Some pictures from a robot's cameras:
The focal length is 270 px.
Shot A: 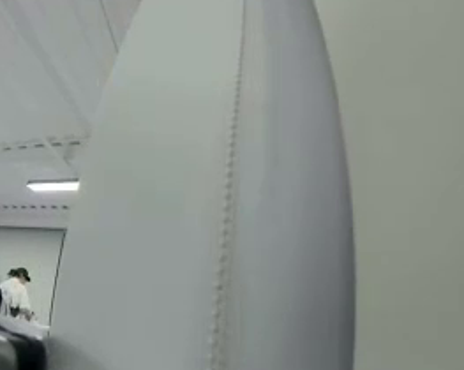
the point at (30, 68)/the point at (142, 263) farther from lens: the point at (30, 68)
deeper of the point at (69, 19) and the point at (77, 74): the point at (77, 74)
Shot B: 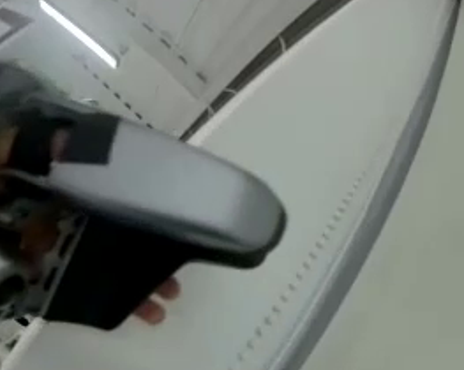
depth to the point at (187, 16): 78.5 inches
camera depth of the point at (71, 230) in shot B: 4.8 inches
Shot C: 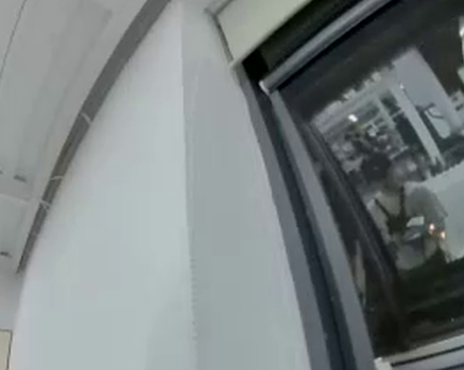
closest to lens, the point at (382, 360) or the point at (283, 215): the point at (382, 360)
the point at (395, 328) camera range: 12.6 inches
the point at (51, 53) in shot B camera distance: 143.2 inches
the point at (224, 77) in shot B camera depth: 79.6 inches
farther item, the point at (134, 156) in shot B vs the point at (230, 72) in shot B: the point at (230, 72) in shot B
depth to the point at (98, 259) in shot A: 4.5 inches
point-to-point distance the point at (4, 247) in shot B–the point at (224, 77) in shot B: 83.1 inches
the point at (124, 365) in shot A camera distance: 4.0 inches
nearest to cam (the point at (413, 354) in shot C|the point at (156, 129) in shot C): the point at (413, 354) in shot C
